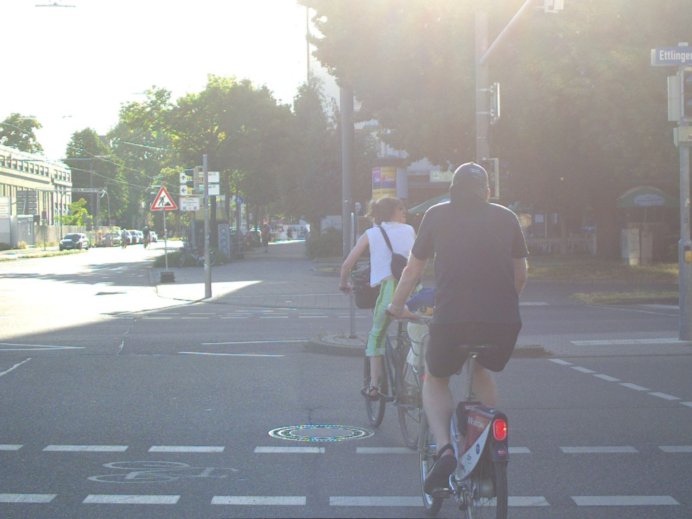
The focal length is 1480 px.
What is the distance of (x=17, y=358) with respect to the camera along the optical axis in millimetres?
16504

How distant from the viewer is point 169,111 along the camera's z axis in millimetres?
70252

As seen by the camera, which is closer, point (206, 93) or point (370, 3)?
point (370, 3)

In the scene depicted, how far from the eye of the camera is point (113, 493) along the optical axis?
335 inches

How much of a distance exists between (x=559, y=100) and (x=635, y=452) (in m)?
26.4

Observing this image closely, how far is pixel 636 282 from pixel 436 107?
6.79m

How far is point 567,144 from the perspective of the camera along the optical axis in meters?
39.5

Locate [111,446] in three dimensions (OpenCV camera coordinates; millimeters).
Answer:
(-1616, 1283, 10213)

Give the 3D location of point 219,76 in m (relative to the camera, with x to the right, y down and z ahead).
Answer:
(-5.94, -8.55, 69.68)

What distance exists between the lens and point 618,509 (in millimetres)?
8146

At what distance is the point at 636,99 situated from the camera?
34.8 m

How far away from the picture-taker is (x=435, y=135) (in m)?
37.6

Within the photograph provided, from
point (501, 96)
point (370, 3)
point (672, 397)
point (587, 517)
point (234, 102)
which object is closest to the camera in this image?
point (587, 517)

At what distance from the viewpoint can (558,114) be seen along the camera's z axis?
36.4m

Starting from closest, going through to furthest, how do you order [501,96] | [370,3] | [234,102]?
[501,96] → [370,3] → [234,102]

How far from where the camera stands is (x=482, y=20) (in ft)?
119

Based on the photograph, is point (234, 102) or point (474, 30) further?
point (234, 102)

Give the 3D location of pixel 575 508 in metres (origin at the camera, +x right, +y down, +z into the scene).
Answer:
(1.27, 1.36, 8.18)

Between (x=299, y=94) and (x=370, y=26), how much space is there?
125 ft

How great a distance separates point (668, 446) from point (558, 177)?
3028 cm

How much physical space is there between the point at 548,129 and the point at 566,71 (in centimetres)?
153

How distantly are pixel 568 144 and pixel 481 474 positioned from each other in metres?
33.4

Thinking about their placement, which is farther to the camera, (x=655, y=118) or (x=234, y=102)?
(x=234, y=102)
